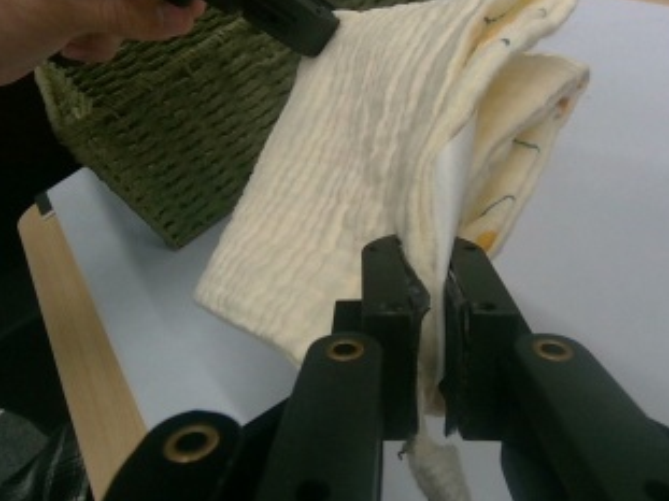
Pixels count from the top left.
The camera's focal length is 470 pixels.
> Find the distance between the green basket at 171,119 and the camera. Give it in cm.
31.4 cm.
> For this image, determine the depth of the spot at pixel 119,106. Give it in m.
It's roughly 0.292 m from the lens.
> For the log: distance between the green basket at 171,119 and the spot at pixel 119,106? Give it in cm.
Around 3.2 cm, point to point.
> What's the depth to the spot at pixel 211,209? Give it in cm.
36.9 cm, roughly.
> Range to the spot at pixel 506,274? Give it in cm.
It's roughly 26.4 cm from the lens.
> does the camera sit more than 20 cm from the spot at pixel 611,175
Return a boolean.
true
